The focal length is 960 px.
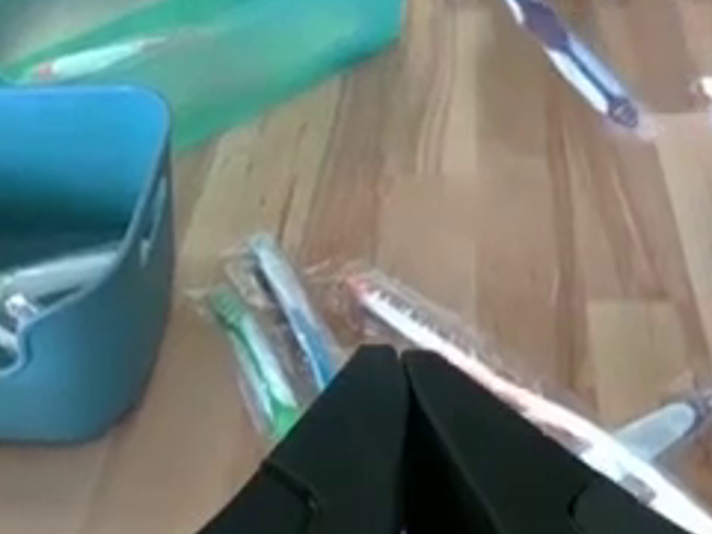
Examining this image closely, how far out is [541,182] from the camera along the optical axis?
465 millimetres

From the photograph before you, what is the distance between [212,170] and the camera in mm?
489

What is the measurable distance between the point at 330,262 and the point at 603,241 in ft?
0.40

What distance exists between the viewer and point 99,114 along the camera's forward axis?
1.326ft

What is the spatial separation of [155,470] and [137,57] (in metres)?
0.22

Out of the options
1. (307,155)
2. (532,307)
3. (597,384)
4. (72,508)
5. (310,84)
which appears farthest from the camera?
(310,84)

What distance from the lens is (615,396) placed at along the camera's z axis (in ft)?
1.18

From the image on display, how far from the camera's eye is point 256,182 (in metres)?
0.48

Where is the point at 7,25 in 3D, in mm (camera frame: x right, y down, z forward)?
(-218, -151, 586)

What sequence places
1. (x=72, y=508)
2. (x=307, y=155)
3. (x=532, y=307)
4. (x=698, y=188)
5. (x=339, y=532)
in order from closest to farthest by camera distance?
(x=339, y=532) < (x=72, y=508) < (x=532, y=307) < (x=698, y=188) < (x=307, y=155)

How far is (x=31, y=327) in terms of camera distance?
0.976 feet

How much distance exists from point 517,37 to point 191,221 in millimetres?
242

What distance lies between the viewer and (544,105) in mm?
517

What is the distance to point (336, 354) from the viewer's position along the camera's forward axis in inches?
14.87

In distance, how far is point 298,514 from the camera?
0.07 metres

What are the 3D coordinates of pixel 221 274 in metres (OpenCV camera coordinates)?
(-0.061, 0.003, 0.424)

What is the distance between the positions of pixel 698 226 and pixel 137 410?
0.25 m

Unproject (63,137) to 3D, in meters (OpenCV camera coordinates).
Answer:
(-0.128, -0.056, 0.412)

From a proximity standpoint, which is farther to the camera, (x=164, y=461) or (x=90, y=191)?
(x=90, y=191)

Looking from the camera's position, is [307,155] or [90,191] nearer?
[90,191]

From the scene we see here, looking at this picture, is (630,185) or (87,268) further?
(630,185)

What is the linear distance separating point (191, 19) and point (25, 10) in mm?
105

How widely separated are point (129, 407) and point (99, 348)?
45 millimetres
